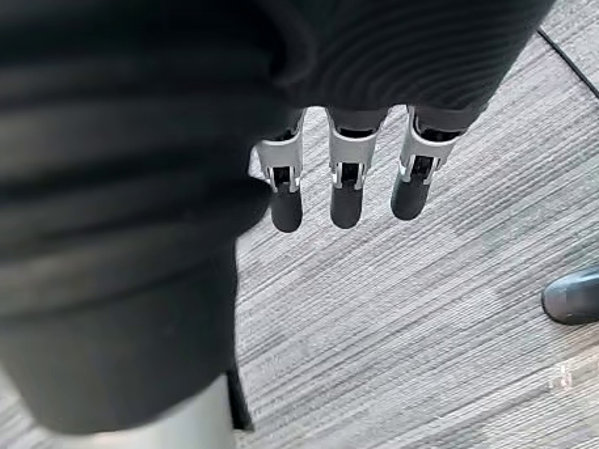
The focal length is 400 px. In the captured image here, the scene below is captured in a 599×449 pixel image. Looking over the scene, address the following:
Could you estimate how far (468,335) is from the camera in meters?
0.518

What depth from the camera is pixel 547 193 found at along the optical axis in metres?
0.498

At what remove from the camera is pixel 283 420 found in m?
0.622

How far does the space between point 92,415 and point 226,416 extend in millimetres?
23

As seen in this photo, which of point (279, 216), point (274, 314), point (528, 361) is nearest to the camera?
point (279, 216)

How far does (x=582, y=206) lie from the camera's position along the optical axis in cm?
47.9

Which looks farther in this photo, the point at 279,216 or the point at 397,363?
the point at 397,363

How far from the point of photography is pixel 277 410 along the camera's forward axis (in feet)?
2.068

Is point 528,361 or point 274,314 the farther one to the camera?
point 274,314

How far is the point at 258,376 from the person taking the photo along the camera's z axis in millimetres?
654

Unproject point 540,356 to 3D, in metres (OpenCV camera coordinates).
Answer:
(0.306, 0.168, 0.478)

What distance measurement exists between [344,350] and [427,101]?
1.829ft

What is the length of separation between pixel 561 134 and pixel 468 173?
121 mm

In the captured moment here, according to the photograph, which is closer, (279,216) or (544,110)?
(279,216)

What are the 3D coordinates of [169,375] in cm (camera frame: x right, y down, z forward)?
(-2.1, 2.4, 6.3)

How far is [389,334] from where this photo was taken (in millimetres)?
565

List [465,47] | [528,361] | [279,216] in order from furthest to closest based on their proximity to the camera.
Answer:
[528,361] > [279,216] > [465,47]

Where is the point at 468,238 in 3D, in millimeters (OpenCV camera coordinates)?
(234, 20, 535)

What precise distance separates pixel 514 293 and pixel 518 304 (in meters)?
0.014

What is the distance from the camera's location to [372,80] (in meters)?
0.070

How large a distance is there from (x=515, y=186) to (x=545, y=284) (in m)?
0.134

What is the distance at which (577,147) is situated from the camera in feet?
1.605
